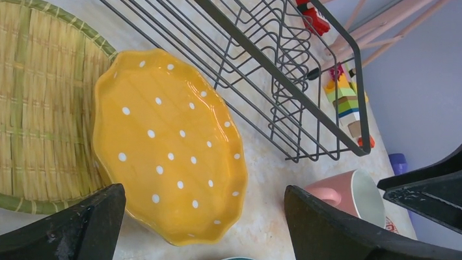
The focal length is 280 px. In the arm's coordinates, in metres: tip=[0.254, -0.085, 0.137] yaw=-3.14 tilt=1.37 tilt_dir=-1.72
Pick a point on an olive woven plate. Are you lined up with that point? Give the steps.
Olive woven plate: pixel (16, 60)
Going straight down, the gripper lands at: (136, 220)
Error right in the picture: about -0.105 m
Error up in the picture: about 0.114 m
Picture right, in the arm's axes = (cos(yaw), sin(yaw)) = (cos(-3.14), sin(-3.14)) = (-1.000, -0.002)
Picture up, in the arm's axes = (-sin(yaw), cos(yaw)) = (0.002, -1.000)
Move = error right * picture right + error up * picture up = -0.105 * (-1.000, -0.002) + 0.114 * (0.002, -1.000) = (0.105, -0.114) m
Goal = tip + move = (0.254, -0.085) + (0.105, -0.114) = (0.359, -0.199) m
Length of the move = sqrt(0.105^2 + (-0.114)^2) = 0.155 m
Lined up (within 0.02 m)? 0.155 >= 0.02, so no
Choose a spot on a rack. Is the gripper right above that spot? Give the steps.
Rack: pixel (246, 42)
Going straight down, the gripper lands at: (136, 220)
Error right in the picture: about 0.052 m
Error up in the picture: about 0.151 m
Picture right, in the arm's axes = (cos(yaw), sin(yaw)) = (cos(-3.14), sin(-3.14)) = (-1.000, -0.002)
Picture up, in the arm's axes = (-sin(yaw), cos(yaw)) = (0.002, -1.000)
Move = error right * picture right + error up * picture up = 0.052 * (-1.000, -0.002) + 0.151 * (0.002, -1.000) = (-0.052, -0.151) m
Goal = tip + move = (0.254, -0.085) + (-0.052, -0.151) = (0.202, -0.236) m
Length of the move = sqrt((-0.052)^2 + (-0.151)^2) = 0.160 m
Lined up (within 0.02 m)? 0.160 >= 0.02, so no
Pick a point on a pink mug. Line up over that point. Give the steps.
Pink mug: pixel (348, 190)
Going straight down, the gripper lands at: (136, 220)
Error right in the picture: about 0.226 m
Error up in the picture: about 0.056 m
Picture right, in the arm's axes = (cos(yaw), sin(yaw)) = (cos(-3.14), sin(-3.14)) = (-1.000, -0.002)
Picture up, in the arm's axes = (-sin(yaw), cos(yaw)) = (0.002, -1.000)
Move = error right * picture right + error up * picture up = 0.226 * (-1.000, -0.002) + 0.056 * (0.002, -1.000) = (-0.226, -0.056) m
Goal = tip + move = (0.254, -0.085) + (-0.226, -0.056) = (0.028, -0.141) m
Length of the move = sqrt((-0.226)^2 + (-0.056)^2) = 0.233 m
Lined up already (within 0.02 m)? 0.233 >= 0.02, so no
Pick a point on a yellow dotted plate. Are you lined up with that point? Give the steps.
Yellow dotted plate: pixel (168, 141)
Going straight down, the gripper lands at: (136, 220)
Error right in the picture: about 0.031 m
Error up in the picture: about 0.084 m
Picture right, in the arm's axes = (cos(yaw), sin(yaw)) = (cos(-3.14), sin(-3.14)) = (-1.000, -0.002)
Picture up, in the arm's axes = (-sin(yaw), cos(yaw)) = (0.002, -1.000)
Move = error right * picture right + error up * picture up = 0.031 * (-1.000, -0.002) + 0.084 * (0.002, -1.000) = (-0.031, -0.084) m
Goal = tip + move = (0.254, -0.085) + (-0.031, -0.084) = (0.223, -0.169) m
Length of the move = sqrt((-0.031)^2 + (-0.084)^2) = 0.090 m
Lined up (within 0.02 m)? 0.090 >= 0.02, so no
